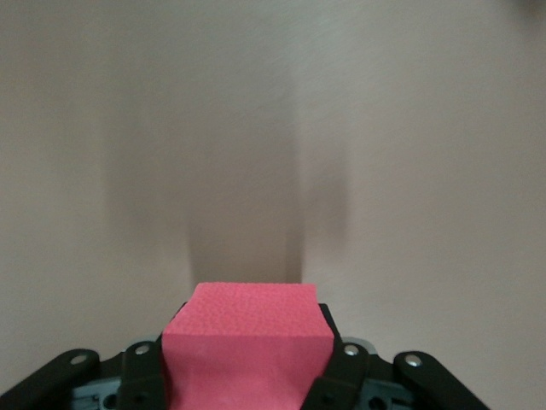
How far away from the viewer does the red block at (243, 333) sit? 11.2 cm.
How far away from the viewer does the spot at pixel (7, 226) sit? 20.5 cm.
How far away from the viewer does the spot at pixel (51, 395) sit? 9.0 cm.
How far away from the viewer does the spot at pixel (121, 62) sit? 19.8 cm.
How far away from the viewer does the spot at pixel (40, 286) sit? 20.7 cm.
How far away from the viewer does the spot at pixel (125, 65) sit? 19.8 cm.
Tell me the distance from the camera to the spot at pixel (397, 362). 10.7 cm.
